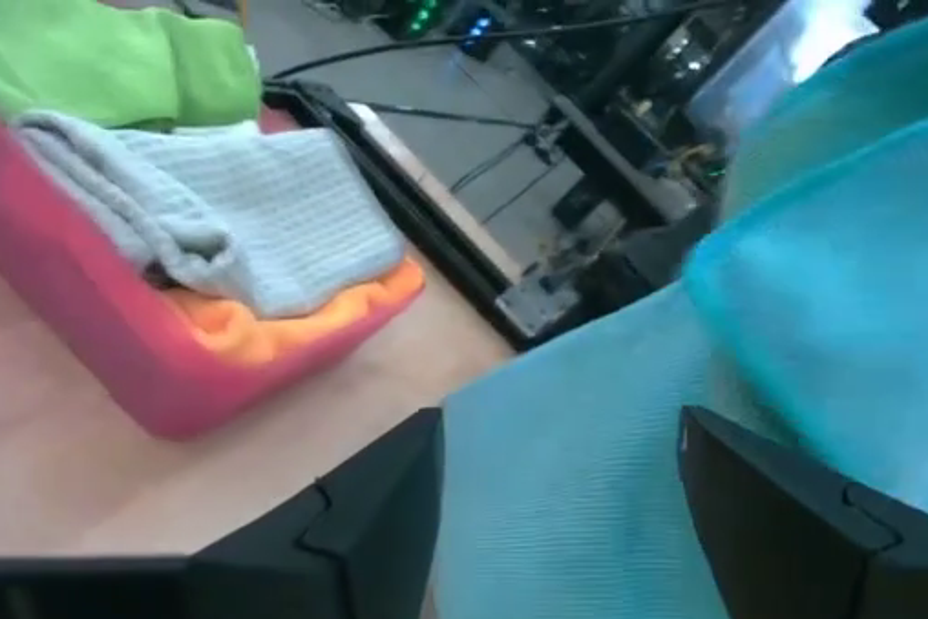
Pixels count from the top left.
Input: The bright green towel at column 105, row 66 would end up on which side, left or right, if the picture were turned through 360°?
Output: left
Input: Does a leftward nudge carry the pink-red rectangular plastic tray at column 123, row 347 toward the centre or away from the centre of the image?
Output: away from the centre
